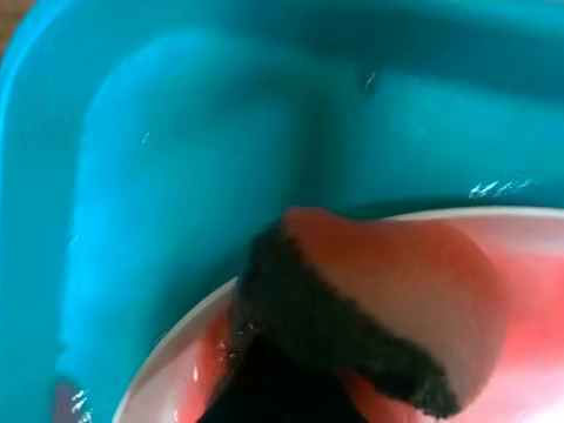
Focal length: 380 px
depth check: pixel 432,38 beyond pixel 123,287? no
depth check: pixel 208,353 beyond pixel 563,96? yes
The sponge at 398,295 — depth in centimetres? 8.5 centimetres
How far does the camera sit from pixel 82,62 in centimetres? 9.3 centimetres
